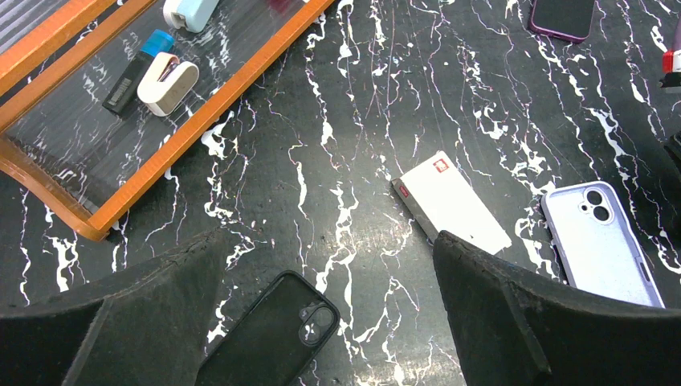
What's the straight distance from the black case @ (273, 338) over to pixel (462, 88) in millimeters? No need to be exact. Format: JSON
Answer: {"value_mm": 342}
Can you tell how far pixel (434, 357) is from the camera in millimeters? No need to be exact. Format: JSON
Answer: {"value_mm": 327}
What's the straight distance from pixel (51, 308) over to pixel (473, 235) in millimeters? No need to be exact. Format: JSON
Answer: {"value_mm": 318}
